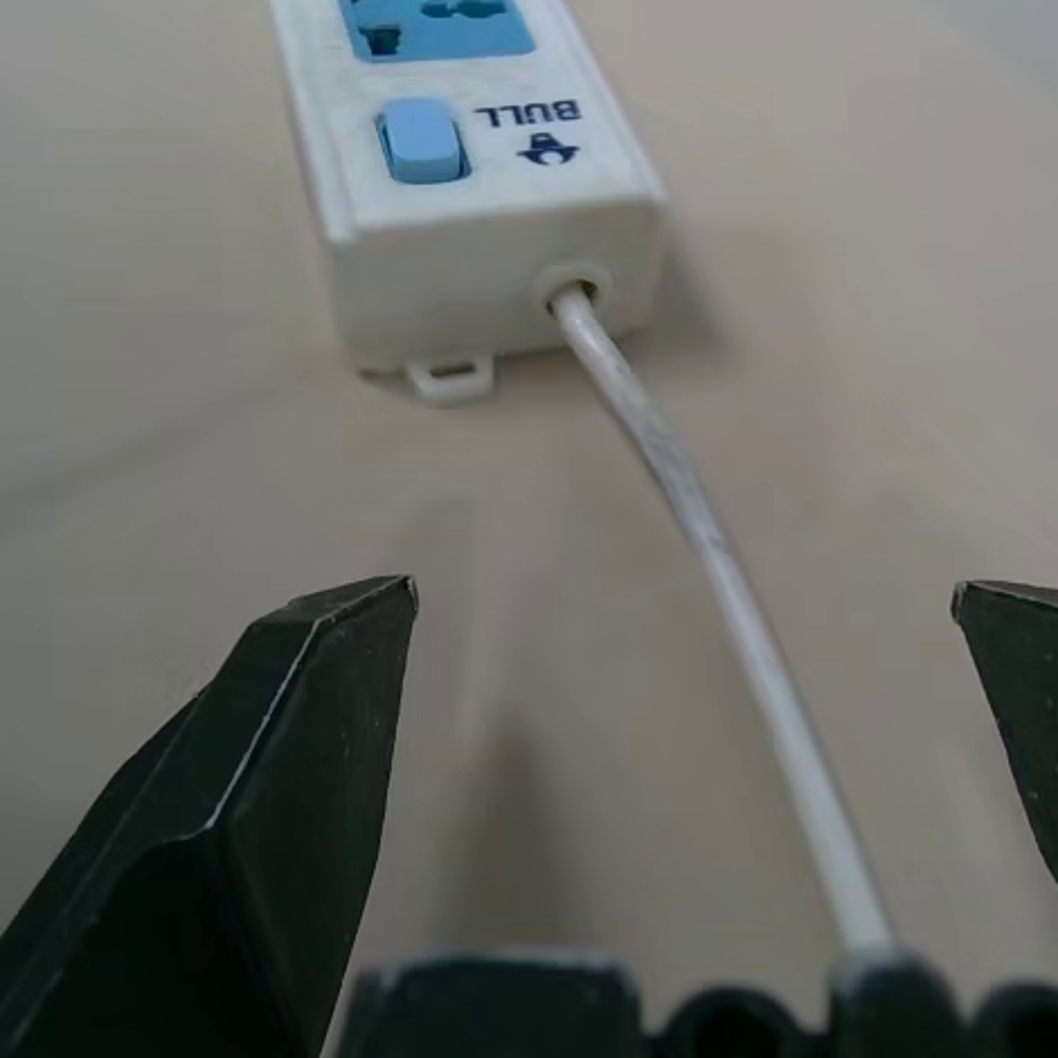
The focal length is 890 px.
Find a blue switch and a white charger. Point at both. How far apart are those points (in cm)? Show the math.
Blue switch: pixel (417, 129), depth ≈ 14.9 cm
White charger: pixel (482, 178), depth ≈ 15.0 cm
Gap in the image plane ≈ 1.4 cm
Depth gap = 15.0 - 14.9 = 0.1 cm
Total distance = sqrt(gap in the image plane^2 + depth gap^2) = sqrt(1.4^2 + 0.1^2) = 1.4 cm
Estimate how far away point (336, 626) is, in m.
0.08
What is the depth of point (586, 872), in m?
0.12
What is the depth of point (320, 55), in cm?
16.4
